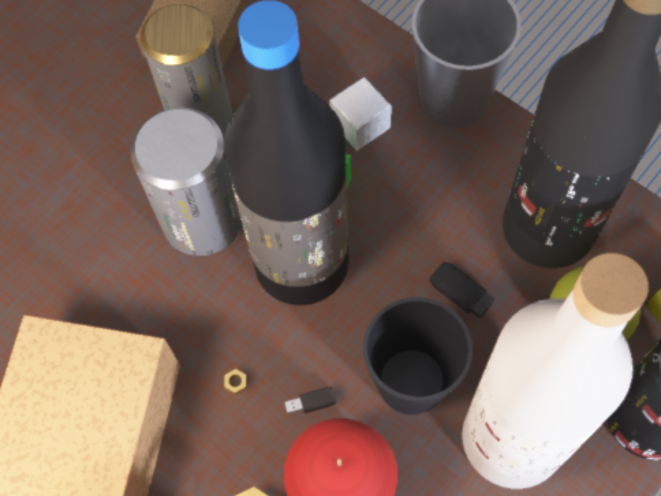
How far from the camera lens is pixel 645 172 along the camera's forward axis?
4.877 feet

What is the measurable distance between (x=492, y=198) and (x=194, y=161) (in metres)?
0.257

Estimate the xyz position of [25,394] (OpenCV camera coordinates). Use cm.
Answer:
(-21.3, 10.2, 66.0)

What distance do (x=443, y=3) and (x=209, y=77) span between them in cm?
19.5

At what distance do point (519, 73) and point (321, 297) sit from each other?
3.074 feet

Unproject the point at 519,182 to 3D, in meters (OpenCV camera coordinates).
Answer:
(0.137, -0.047, 0.696)

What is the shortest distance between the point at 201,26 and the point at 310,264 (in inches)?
7.47

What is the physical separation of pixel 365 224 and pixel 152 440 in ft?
0.797

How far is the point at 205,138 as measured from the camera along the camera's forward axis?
2.215 ft

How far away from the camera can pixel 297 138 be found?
1.827 feet

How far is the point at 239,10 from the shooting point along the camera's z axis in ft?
2.766

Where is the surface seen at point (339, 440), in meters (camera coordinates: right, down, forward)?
(0.006, 0.129, 0.635)

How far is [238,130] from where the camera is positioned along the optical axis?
0.571 meters

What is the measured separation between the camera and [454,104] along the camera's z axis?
77.4cm

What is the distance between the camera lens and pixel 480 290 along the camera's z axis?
2.423 feet

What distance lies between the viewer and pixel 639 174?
58.50 inches

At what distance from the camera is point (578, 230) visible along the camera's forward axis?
2.280ft

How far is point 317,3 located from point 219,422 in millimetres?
391
